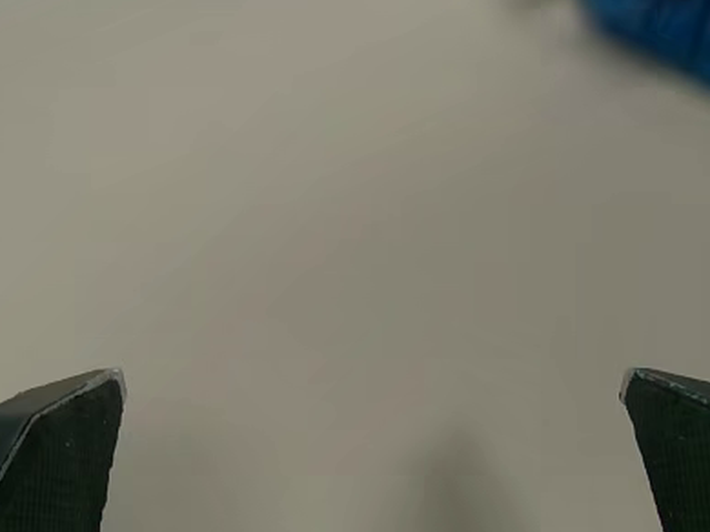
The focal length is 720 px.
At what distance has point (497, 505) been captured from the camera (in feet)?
0.433

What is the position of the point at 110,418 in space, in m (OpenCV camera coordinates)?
(-0.033, 0.020, 0.093)

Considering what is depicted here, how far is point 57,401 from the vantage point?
0.077m

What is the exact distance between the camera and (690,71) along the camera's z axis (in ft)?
0.801

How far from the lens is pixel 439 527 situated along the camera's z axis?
0.427 ft

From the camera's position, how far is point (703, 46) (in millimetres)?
237

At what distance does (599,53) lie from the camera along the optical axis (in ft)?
0.880

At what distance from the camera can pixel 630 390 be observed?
10.0cm

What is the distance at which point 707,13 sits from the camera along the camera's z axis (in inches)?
9.14

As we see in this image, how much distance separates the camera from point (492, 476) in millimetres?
137
